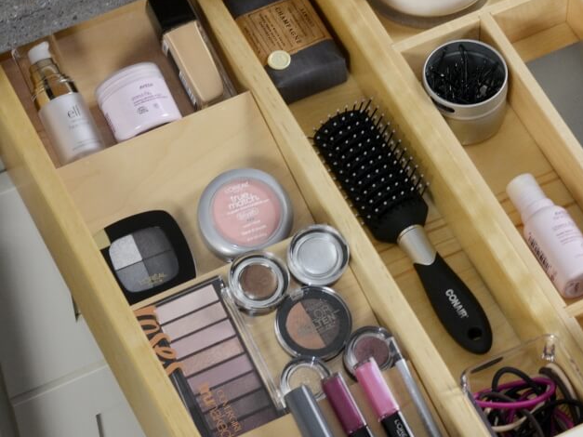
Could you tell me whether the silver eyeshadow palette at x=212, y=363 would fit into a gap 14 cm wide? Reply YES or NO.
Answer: YES
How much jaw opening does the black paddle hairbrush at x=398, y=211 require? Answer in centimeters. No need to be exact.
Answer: About 5 cm across.
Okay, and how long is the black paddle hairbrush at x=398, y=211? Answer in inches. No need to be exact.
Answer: It's 9 in long.
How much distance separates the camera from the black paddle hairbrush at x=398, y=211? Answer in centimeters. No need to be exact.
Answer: 163 cm from the camera.
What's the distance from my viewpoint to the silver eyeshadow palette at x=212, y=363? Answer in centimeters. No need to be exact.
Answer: That's 157 cm.
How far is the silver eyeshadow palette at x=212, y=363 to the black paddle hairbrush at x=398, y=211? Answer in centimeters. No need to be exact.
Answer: Best guess: 19 cm.
